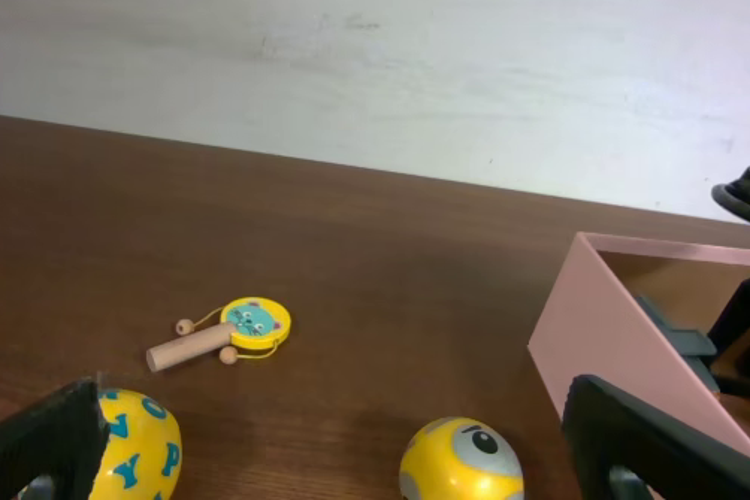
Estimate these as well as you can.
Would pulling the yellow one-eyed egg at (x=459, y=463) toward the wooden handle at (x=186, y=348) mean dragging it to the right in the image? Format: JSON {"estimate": "no"}
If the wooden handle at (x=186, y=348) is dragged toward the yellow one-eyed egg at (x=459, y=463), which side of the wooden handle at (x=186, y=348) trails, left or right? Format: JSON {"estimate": "left"}
